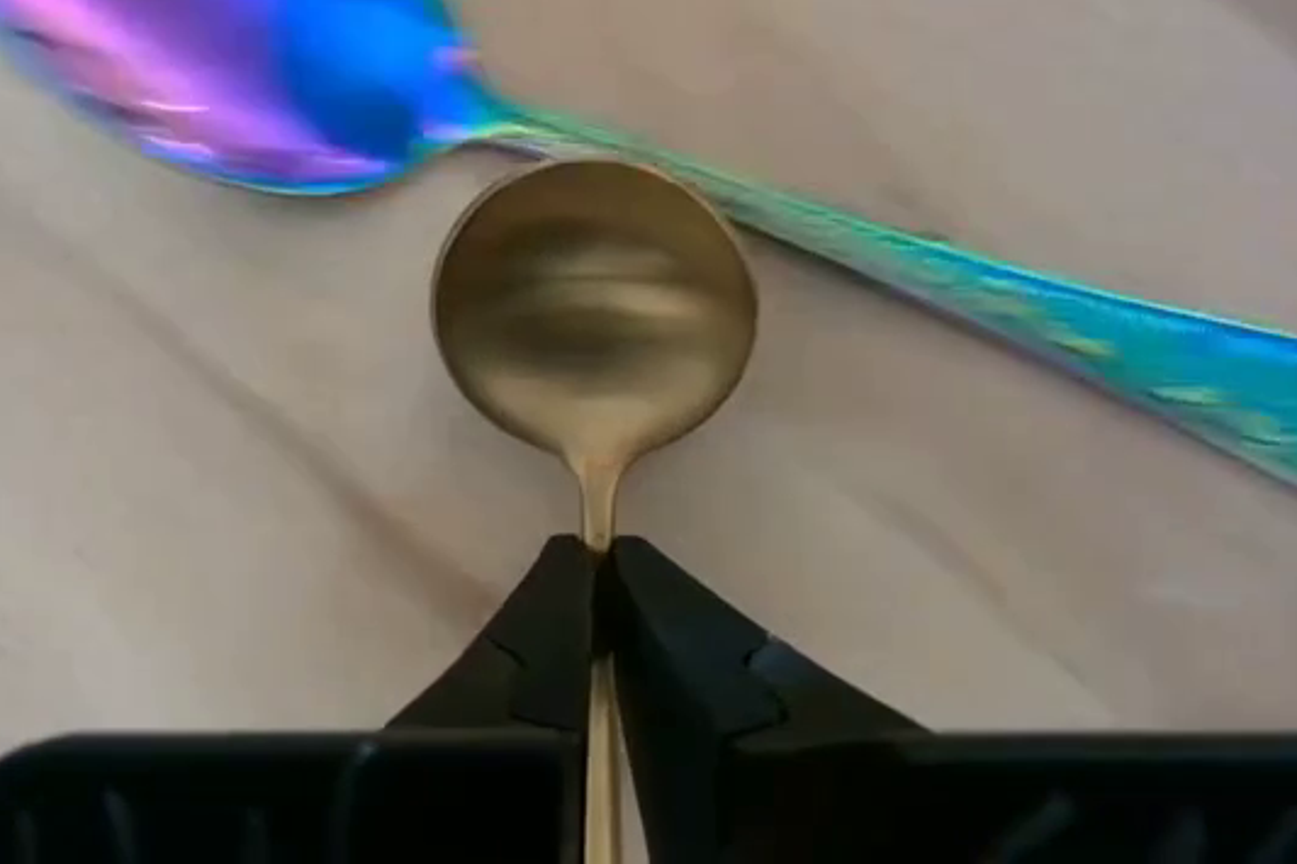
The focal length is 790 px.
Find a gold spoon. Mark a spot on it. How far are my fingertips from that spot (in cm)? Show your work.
Where the fingertips would meet: at (611, 566), depth ≈ 10.9 cm
Gold spoon: at (592, 295), depth ≈ 10.2 cm
Ahead = object depth − fingertip depth = 10.2 − 10.9 = -0.7 cm
Right of the fingertips ≈ -0.3 cm
Down from the fingertips ≈ -3.6 cm
Distance = √(ahead² + right² + down²) = √((-0.7)² + (-0.3)² + (-3.6)²) = 3.7 cm
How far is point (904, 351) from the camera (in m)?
0.107
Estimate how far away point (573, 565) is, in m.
0.094
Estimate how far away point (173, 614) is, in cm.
12.5
